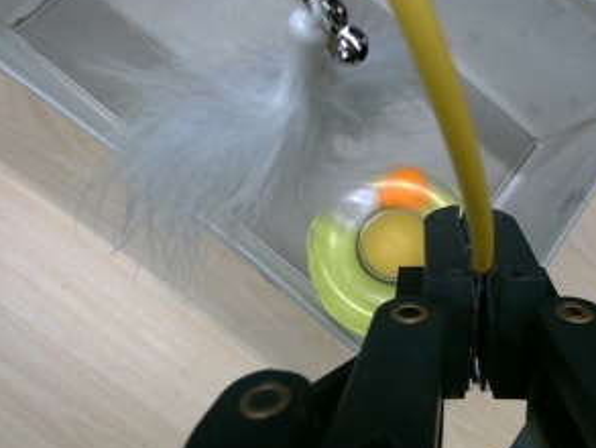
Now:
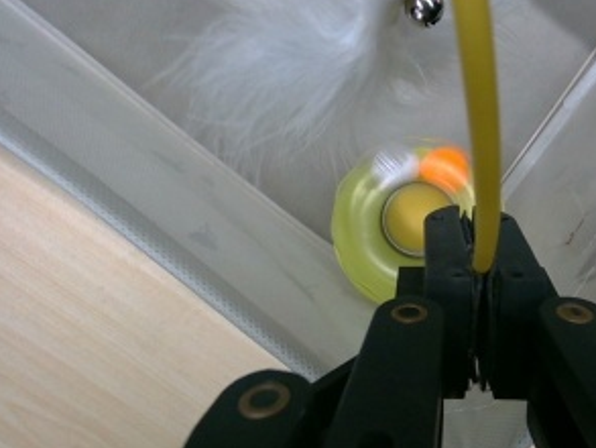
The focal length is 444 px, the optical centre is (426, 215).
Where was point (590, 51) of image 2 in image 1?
[510, 171]
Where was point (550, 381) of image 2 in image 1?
on the gripper
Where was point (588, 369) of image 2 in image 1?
on the gripper
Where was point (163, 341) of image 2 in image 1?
[199, 369]
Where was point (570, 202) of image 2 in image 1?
hidden
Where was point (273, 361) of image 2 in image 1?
hidden
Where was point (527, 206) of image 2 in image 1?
hidden
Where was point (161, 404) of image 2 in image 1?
[193, 419]
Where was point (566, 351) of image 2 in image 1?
on the gripper
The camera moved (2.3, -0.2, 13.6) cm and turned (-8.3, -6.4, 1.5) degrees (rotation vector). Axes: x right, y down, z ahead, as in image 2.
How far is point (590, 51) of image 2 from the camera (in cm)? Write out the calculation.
Same point in image 1: (510, 171)
Lens distortion: small
Corrected for the turn = (510, 171) rotated by (8.3, 6.4, -1.5) degrees = (564, 99)
Parallax in y = 99 - 51 = 48 px
Pixels from centre = 99 - 215 = -116 px
Depth = (focal length * move down - pixels from centre * move ahead) / parallax = (444 * (-0.2) - (-116) * 13.6) / 48 = (-88.8 - (-1577.6)) / 48 = 1488.8 / 48 = 31.0 cm
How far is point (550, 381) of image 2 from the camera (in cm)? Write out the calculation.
Same point in image 1: it moves with the camera, so can't triangulate
Estimated depth ~ 7.1 cm
